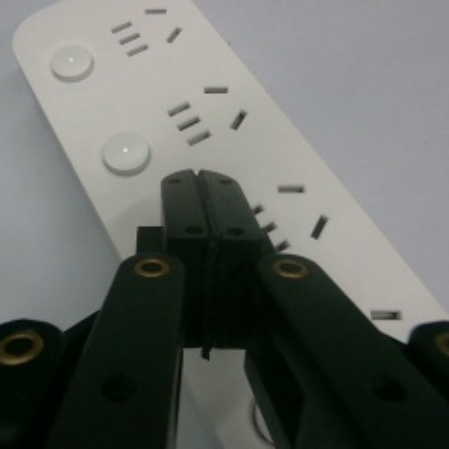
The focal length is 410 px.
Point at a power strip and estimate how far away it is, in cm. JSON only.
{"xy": [159, 107], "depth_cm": 13.4}
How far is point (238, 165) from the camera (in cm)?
12.4
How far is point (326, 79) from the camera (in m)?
0.172
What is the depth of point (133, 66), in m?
0.141
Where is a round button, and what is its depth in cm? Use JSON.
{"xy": [126, 148], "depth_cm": 12.7}
